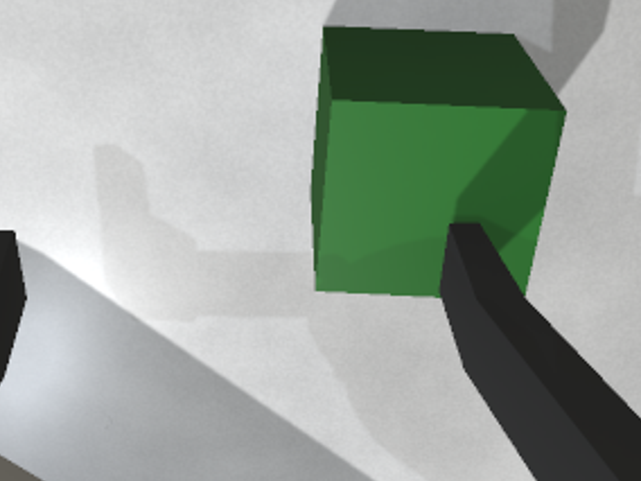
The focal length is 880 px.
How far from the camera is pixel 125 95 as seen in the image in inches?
6.23

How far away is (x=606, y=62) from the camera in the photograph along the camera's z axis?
159 mm

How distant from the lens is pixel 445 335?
19.0cm

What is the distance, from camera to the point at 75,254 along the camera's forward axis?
0.18 meters

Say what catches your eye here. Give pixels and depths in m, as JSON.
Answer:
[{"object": "cube", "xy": [427, 154], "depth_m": 0.130}]
